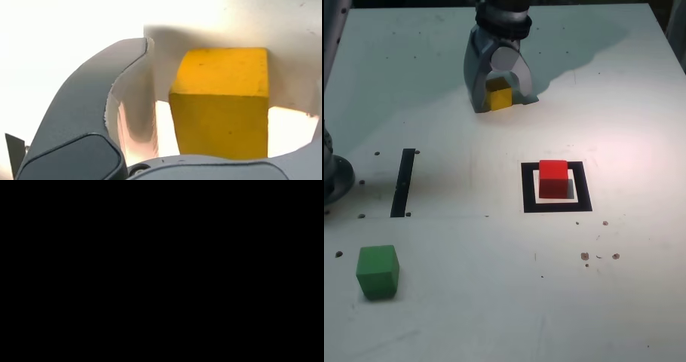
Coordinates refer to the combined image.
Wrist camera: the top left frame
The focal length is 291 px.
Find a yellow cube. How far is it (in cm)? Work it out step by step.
Location: (222, 101)
Edges: (170, 104), (268, 104)
Apparent size = 268 - 170 = 98 px
True size: about 3.8 cm
Depth = focal length * true size / apparent size = 291 * 3.8 / 98 = 11.3 cm
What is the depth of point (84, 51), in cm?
17.5
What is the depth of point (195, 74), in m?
0.125
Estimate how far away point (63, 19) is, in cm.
16.7
